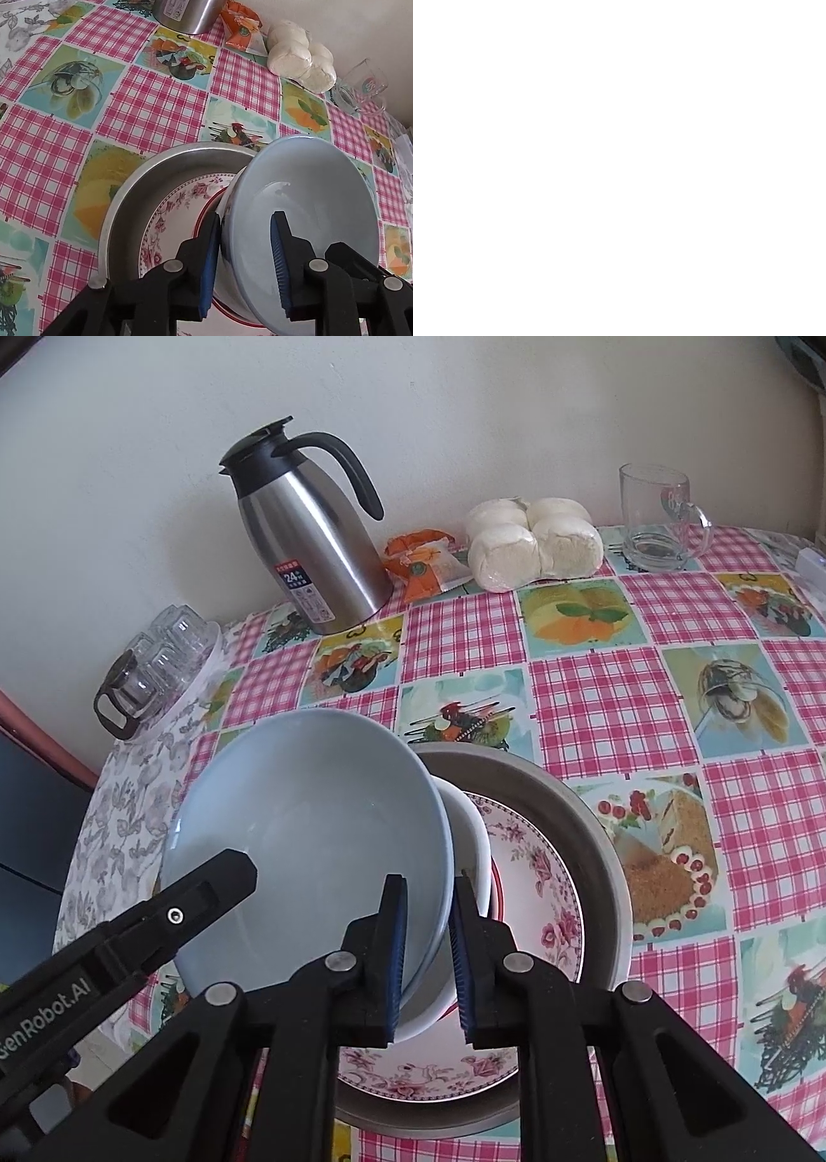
the pale blue ceramic bowl @ (309, 221) depth (from camera)	15.8 centimetres.
the pink floral plate @ (172, 217) distance from viewpoint	21.3 centimetres.
further back: the spot at pixel (291, 99) or the desk @ (148, 115)	The spot at pixel (291, 99).
estimated 3D distance, the pink floral plate @ (172, 217) to the pale blue ceramic bowl @ (309, 221)	11.4 centimetres.
the spot at pixel (336, 130) depth from viewpoint	43.0 centimetres.
Euclidean distance the spot at pixel (340, 97) to the desk @ (148, 115)	41.3 centimetres.
